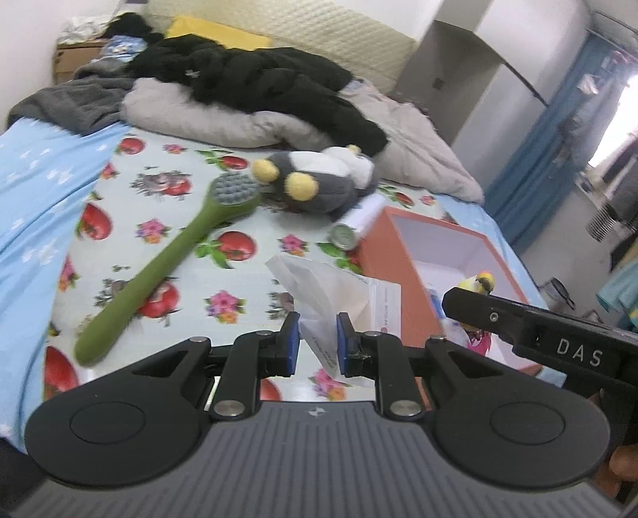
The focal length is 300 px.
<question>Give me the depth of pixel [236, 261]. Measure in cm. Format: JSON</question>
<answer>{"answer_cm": 46.4}</answer>
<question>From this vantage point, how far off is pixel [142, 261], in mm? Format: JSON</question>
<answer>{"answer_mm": 390}</answer>
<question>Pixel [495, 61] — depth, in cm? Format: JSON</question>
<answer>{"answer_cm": 148.9}</answer>
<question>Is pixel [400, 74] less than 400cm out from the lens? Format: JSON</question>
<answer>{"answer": true}</answer>
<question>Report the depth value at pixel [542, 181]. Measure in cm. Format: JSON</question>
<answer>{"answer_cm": 185.2}</answer>
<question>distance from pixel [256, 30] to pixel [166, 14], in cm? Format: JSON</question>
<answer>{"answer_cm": 59.9}</answer>
